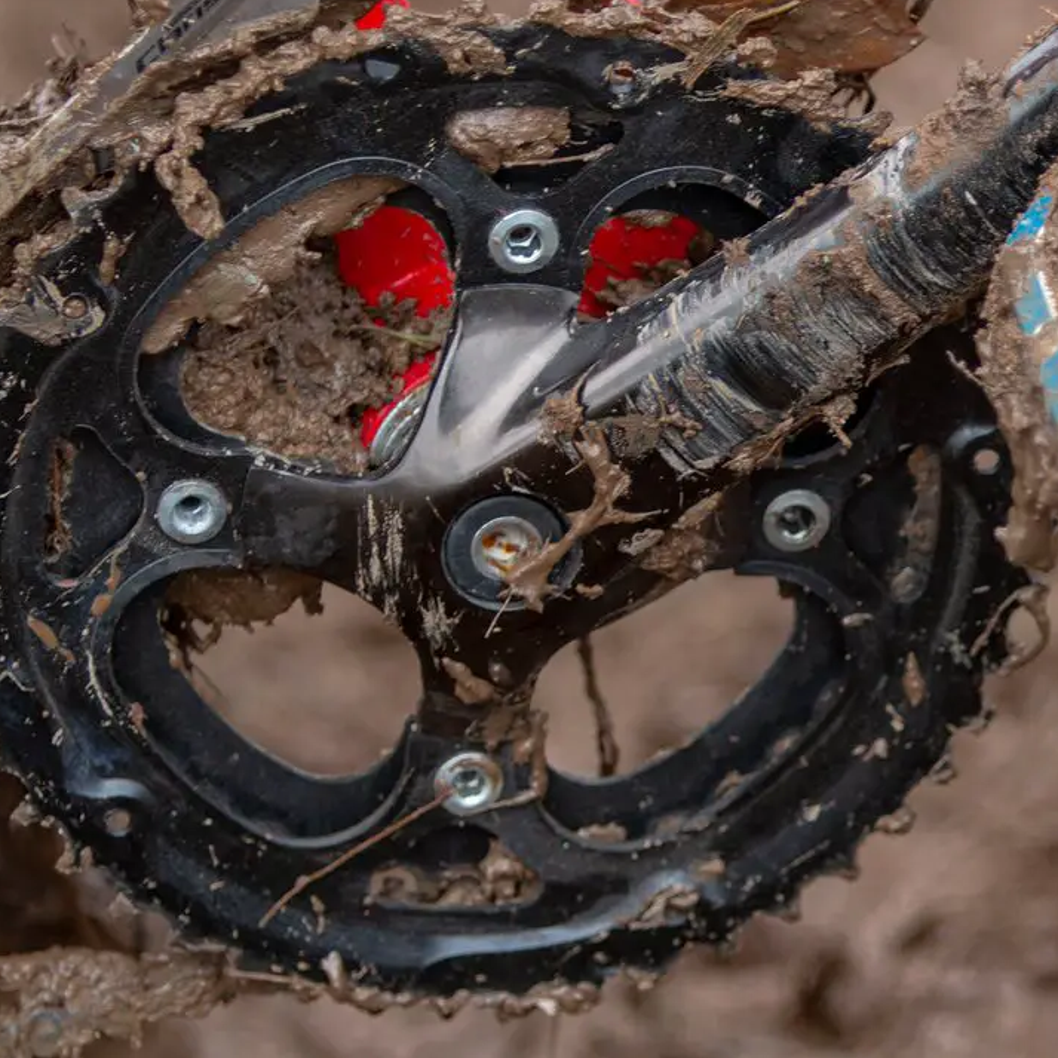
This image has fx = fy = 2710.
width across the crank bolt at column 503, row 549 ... 2.3 centimeters
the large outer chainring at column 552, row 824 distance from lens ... 53.0 centimeters
